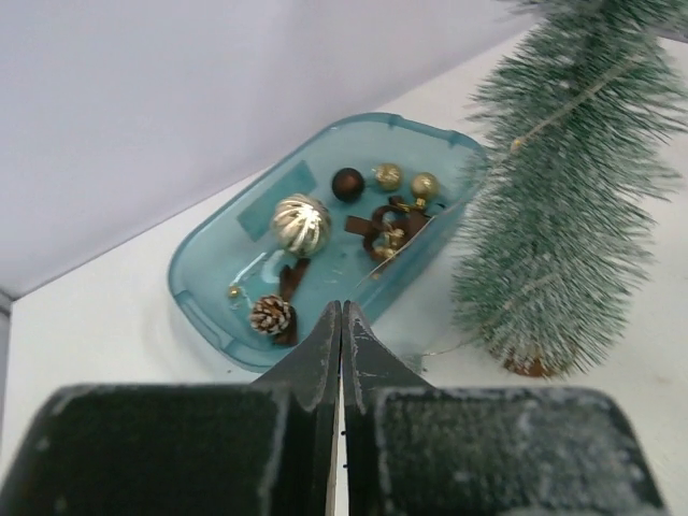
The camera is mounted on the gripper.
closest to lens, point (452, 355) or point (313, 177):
point (452, 355)
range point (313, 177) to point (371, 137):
10 centimeters
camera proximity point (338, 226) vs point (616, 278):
point (616, 278)
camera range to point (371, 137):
59 centimeters
